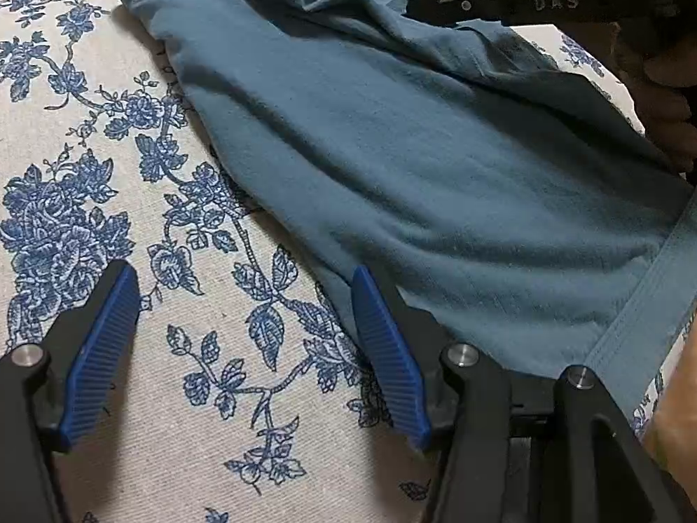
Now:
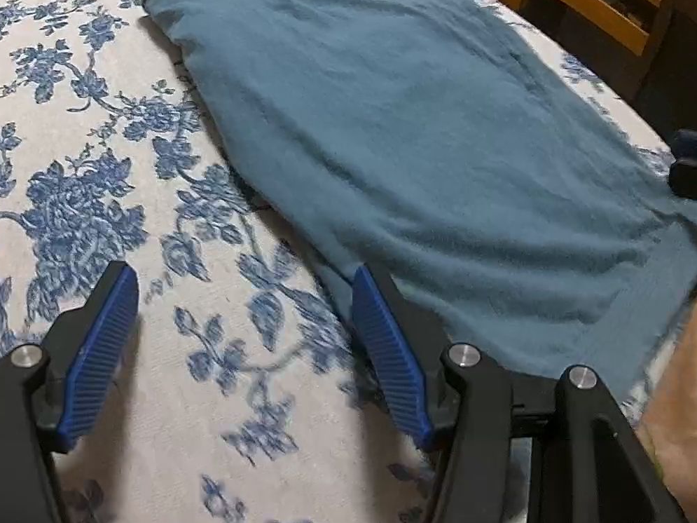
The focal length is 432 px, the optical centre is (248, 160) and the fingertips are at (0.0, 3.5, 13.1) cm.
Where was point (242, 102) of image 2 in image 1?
[230, 98]
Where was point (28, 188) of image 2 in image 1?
[4, 195]
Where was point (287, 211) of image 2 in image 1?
[283, 215]
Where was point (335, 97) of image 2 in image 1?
[327, 90]
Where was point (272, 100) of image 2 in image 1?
[261, 95]
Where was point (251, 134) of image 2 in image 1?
[240, 133]
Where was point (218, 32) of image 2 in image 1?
[201, 24]
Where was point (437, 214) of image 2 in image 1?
[440, 214]
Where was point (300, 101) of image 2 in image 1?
[291, 95]
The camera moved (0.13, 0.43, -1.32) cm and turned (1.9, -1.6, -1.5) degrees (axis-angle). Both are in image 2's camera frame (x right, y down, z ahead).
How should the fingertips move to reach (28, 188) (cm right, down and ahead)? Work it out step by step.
Match in image 1: (4, 195)
Lens distortion: significant, but it mostly cancels in the depth
With the camera's turn undone = (4, 195) rotated by (-1.9, 1.6, 1.5) degrees = (18, 203)
Shift in y = 203 - 188 = 15 px
Pixels from centre = 203 - 160 = 43 px
Depth = (focal length × move down - pixels from centre × move ahead) / shift = (432 × 0.43 - 43 × (-1.32)) / 15 = (185.76 - (-56.76)) / 15 = 242.52 / 15 = 16.2 cm
Right of the camera ≈ -9.1 cm
Down from the camera ≈ 1.2 cm
Offset = (right, down, depth) - fingertips = (-9.1, 1.2, 16.2) - (0.0, 3.5, 13.1) = (-9.1, -2.3, 3.1) cm
Between the fingers? no
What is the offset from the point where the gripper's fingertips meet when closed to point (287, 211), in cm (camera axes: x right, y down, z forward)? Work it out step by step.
Match in image 1: (283, 215)
Lens distortion: small
With the camera's turn undone = (283, 215) rotated by (-1.9, 1.6, 1.5) degrees = (294, 231)
Shift in y = 231 - 211 = 20 px
Pixels from centre = 231 - 160 = 71 px
Depth = (focal length × move down - pixels from centre × move ahead) / shift = (432 × 0.43 - 71 × (-1.32)) / 20 = (185.76 - (-93.72)) / 20 = 279.48 / 20 = 14.0 cm
Right of the camera = (x - centre x) × depth / focal length = (287 - 248) × 14.0 / 432 = 1.3 cm
Down from the camera = (y - centre y) × depth / focal length = (211 - 160) × 14.0 / 432 = 1.7 cm
Offset = (right, down, depth) - fingertips = (1.3, 1.7, 14.0) - (0.0, 3.5, 13.1) = (1.3, -1.8, 0.9) cm
Between the fingers? maybe
